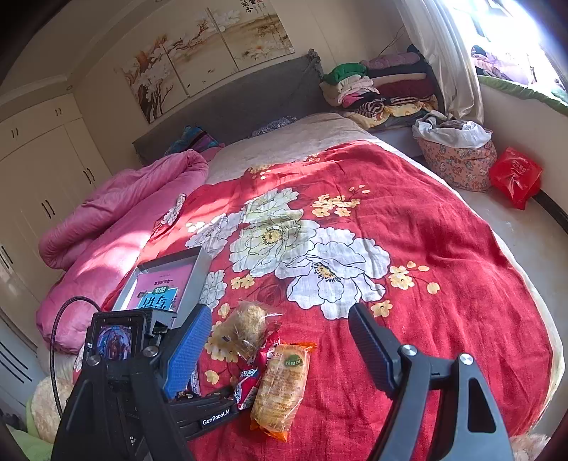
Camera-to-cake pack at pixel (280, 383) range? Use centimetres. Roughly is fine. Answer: 17
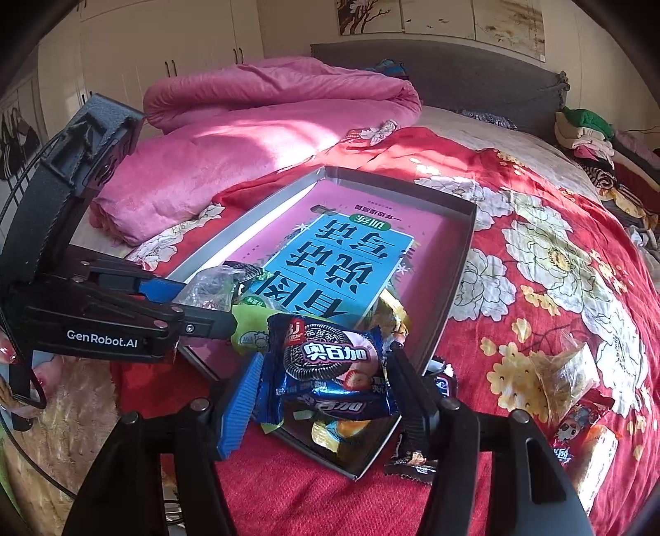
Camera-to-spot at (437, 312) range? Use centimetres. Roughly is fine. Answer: 19
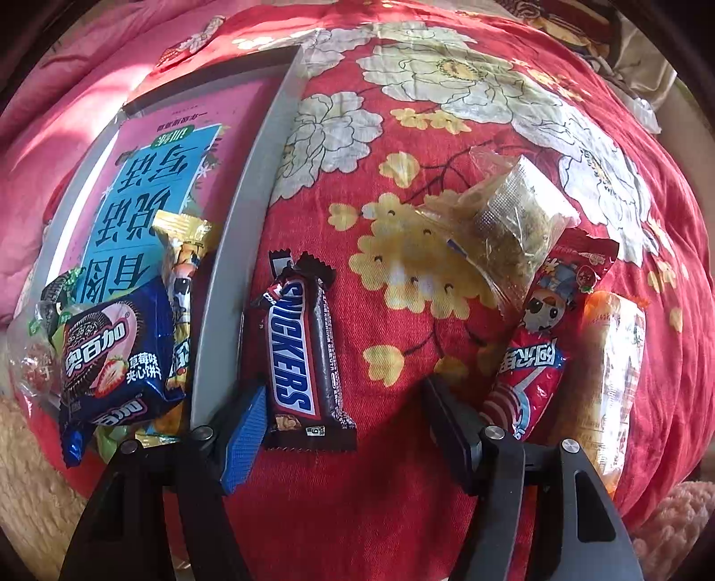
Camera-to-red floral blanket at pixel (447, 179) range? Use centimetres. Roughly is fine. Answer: 12
